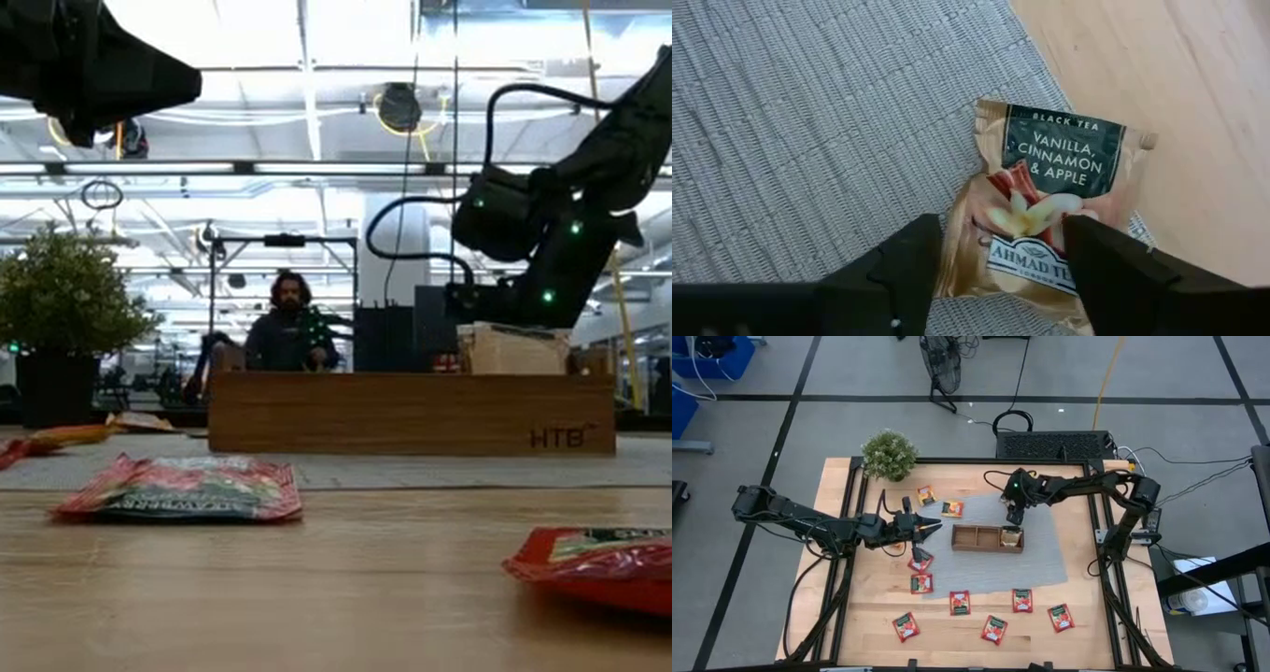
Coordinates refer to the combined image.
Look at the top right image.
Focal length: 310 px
- From the gripper's perspective, how far above or below its aim is the grey-brown sachet seen at (1050, 219)? In centimeters, please.
- Up by 0.7 centimetres.
- Which way should I jog the tool to line it up with the grey-brown sachet seen at (1050, 219), left or right?
- Right.
- Estimate the camera's range to the grey-brown sachet seen at (1050, 219). In centimeters, please.
- 9.6 centimetres.
